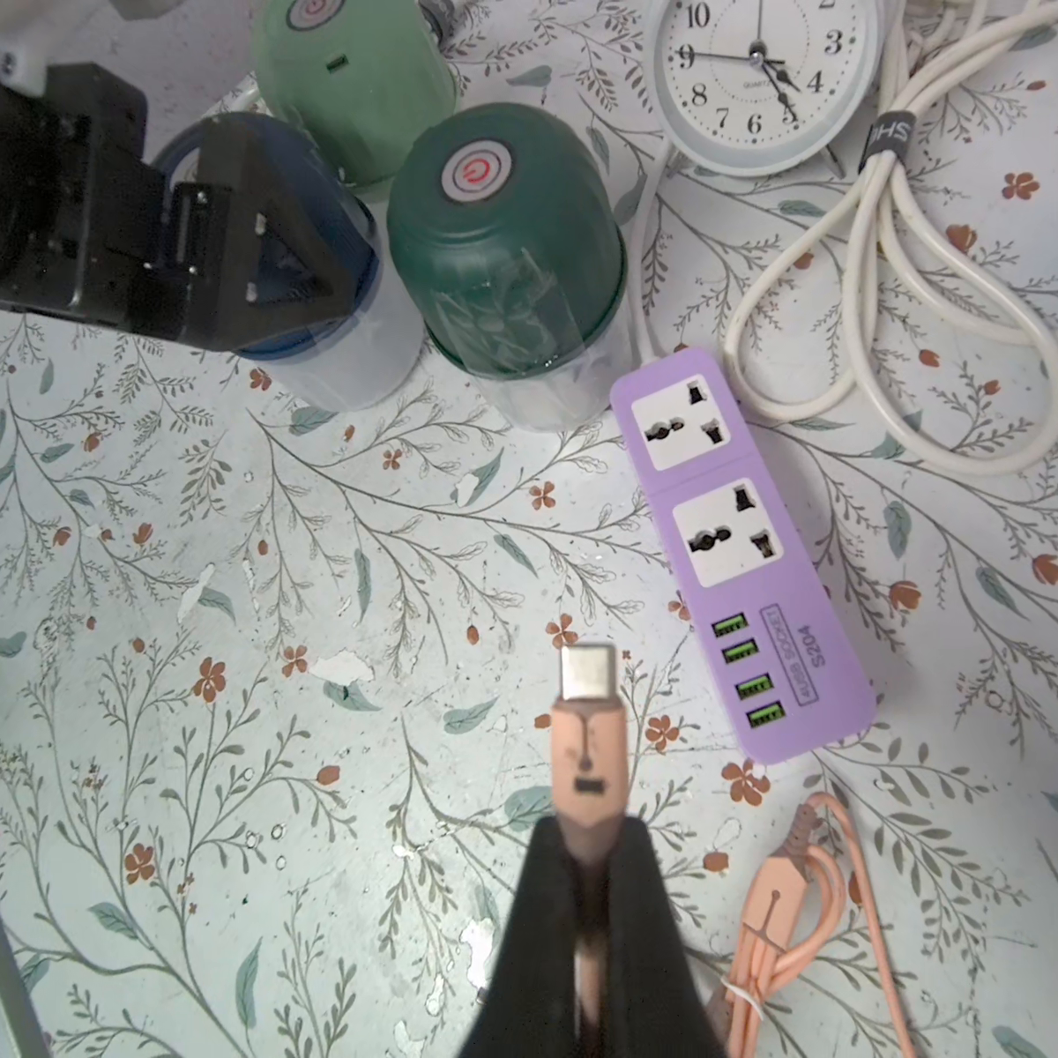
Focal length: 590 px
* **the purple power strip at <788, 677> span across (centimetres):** 5
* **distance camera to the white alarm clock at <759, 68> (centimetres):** 27
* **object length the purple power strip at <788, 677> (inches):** 6
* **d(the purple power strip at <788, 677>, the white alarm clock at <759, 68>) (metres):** 0.25
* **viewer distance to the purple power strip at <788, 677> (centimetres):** 21
